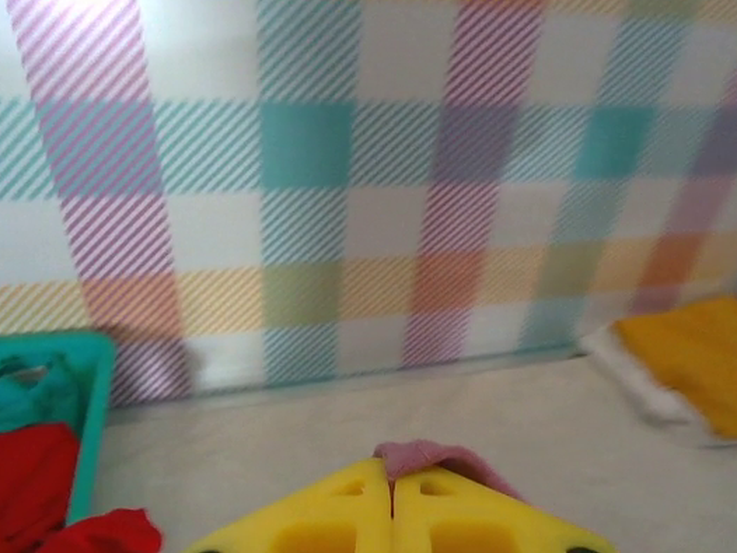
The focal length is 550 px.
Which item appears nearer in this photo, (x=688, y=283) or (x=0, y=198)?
(x=0, y=198)

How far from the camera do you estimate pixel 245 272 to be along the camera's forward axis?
1.900ft

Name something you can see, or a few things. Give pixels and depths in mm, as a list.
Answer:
- teal basket [32, 354]: 537 mm
- red t-shirt [18, 506]: 453 mm

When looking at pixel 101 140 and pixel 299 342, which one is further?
pixel 299 342

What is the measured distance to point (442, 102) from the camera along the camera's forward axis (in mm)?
528

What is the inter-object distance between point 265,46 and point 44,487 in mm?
415

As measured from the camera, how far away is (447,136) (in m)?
0.551

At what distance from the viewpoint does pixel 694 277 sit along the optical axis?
79.6 centimetres

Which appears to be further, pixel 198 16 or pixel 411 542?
pixel 198 16

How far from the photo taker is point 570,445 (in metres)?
0.622

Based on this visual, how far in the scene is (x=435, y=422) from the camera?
2.081 feet

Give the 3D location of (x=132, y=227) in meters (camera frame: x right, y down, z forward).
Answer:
(-0.219, -0.045, 0.517)

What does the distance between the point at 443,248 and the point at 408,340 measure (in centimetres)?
13.9

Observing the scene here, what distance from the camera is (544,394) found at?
0.686 metres

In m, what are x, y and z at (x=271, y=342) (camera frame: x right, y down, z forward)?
(-0.112, 0.076, 0.641)

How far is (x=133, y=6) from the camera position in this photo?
417 mm

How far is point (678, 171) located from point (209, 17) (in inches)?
22.12

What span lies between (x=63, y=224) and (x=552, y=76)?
19.02 inches
